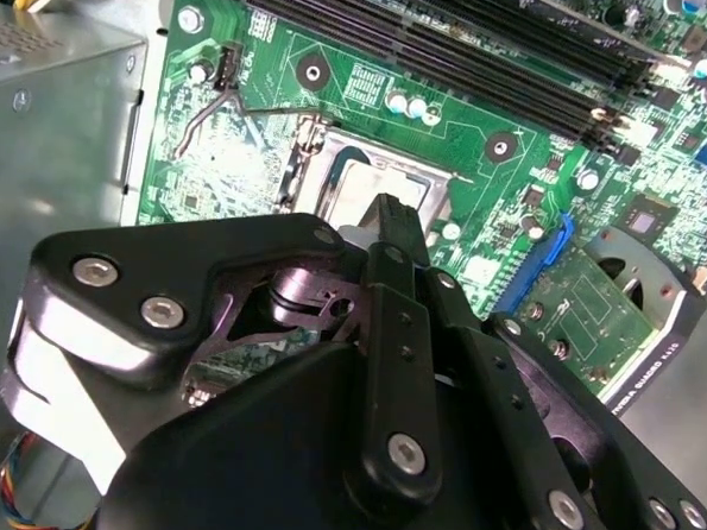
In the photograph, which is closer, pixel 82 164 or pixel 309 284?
pixel 309 284

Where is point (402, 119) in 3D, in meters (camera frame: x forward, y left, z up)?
(0.171, -0.018, 0.053)

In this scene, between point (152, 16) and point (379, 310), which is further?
point (152, 16)

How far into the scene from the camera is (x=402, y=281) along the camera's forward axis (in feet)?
0.366

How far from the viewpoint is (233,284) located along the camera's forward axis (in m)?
0.093

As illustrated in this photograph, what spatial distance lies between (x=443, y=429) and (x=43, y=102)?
117 mm

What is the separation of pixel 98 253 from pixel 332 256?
0.049 m

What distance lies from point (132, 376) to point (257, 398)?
18 mm

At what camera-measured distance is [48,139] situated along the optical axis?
0.396ft

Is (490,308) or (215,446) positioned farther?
(490,308)

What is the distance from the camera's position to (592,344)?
152 mm

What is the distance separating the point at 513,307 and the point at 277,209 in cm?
10.7

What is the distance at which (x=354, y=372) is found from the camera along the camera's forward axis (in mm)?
84

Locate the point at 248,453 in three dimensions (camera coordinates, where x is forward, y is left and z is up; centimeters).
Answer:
(6.2, 1.4, -2.5)

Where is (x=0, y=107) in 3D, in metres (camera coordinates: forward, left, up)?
(0.098, 0.074, 0.033)

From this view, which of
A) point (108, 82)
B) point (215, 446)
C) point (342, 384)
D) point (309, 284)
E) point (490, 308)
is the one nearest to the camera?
point (215, 446)

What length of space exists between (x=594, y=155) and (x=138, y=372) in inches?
6.91

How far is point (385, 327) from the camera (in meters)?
0.089

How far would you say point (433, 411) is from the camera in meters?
0.074

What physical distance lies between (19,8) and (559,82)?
0.175m

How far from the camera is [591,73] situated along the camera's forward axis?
0.157 meters

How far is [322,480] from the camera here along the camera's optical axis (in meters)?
0.063

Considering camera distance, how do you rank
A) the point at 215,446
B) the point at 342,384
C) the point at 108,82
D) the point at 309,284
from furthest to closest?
1. the point at 108,82
2. the point at 309,284
3. the point at 342,384
4. the point at 215,446
